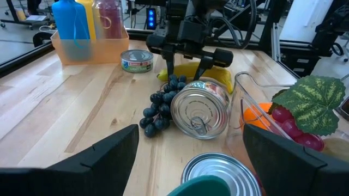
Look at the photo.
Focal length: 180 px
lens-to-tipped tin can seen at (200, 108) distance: 25 cm
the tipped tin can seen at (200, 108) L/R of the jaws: right
